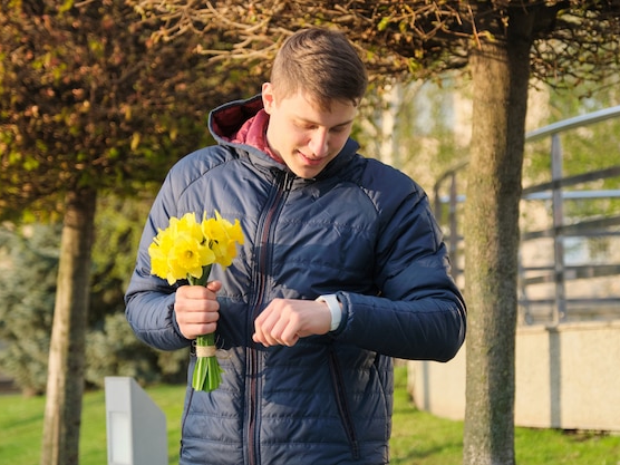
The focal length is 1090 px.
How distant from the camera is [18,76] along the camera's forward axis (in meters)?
6.93

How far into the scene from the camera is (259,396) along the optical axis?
8.20 feet

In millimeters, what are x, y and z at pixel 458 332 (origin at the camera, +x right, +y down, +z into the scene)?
(343, 231, 2513)

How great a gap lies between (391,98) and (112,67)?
539 inches

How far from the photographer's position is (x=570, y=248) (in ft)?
58.6

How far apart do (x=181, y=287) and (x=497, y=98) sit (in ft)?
11.2

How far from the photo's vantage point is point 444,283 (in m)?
2.52

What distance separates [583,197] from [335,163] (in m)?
6.99

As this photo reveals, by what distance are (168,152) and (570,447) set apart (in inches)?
133

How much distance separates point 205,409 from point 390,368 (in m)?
0.48

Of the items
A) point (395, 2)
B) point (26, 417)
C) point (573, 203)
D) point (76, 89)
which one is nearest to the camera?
point (395, 2)

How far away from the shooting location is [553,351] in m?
7.88

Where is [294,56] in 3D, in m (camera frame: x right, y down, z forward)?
(-0.03, -0.40, 2.50)

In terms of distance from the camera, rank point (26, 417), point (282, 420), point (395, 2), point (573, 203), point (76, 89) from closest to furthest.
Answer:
point (282, 420) → point (395, 2) → point (76, 89) → point (26, 417) → point (573, 203)

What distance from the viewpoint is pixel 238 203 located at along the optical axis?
2.65 m

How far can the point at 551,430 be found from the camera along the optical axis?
25.7ft

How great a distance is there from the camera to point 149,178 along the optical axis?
7.88m

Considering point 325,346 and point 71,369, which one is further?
point 71,369

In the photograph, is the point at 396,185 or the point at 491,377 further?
the point at 491,377

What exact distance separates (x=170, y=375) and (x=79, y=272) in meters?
8.95

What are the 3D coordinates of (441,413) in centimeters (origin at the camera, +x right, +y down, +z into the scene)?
(113, 156, 940)

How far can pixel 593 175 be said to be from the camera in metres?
7.81
